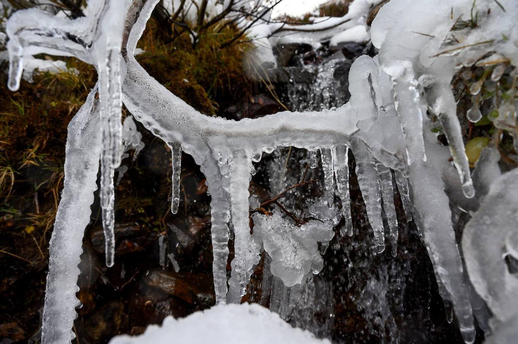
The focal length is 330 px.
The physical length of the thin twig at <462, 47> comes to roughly 3.5 in.
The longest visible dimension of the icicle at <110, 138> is 11.5 in.
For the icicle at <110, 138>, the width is 1.0 in.
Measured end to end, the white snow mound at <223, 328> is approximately 10.7 in.
